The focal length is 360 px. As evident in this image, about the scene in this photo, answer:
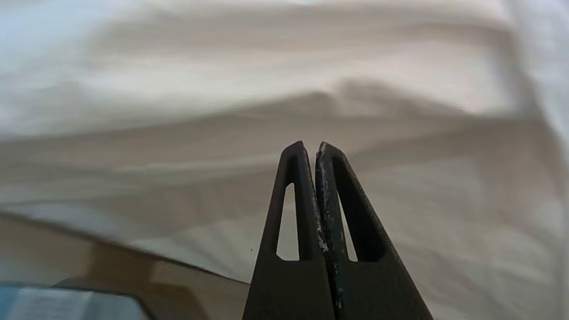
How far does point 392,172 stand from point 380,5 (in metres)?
0.167

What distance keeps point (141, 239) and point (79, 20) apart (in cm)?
38.1

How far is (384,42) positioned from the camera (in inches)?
6.14

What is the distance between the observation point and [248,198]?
0.330 meters

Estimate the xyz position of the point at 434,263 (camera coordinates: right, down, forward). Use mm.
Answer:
(133, 92, 313)

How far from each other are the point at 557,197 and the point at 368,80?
21.9cm

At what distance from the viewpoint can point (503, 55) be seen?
0.617 ft

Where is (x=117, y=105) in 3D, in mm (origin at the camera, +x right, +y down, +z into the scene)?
(-59, -19, 128)

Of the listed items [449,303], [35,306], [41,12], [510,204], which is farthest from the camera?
[35,306]

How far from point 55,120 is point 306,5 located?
3.86 inches

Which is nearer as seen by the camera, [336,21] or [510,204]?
[336,21]

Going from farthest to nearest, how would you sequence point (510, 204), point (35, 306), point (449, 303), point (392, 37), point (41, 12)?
point (35, 306), point (449, 303), point (510, 204), point (392, 37), point (41, 12)

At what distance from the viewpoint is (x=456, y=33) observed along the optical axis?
17.3 centimetres

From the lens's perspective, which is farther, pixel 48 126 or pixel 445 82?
pixel 445 82

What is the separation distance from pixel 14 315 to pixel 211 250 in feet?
1.212

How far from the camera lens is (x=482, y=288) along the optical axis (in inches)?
12.49

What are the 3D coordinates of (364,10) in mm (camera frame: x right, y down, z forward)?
(31, -58, 141)

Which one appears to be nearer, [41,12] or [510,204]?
[41,12]

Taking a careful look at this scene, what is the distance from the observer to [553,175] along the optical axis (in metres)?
0.270

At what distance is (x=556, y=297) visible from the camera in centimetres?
29.7

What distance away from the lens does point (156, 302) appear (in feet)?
2.381

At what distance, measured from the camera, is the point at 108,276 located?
754 millimetres

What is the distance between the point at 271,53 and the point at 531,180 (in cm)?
24.4
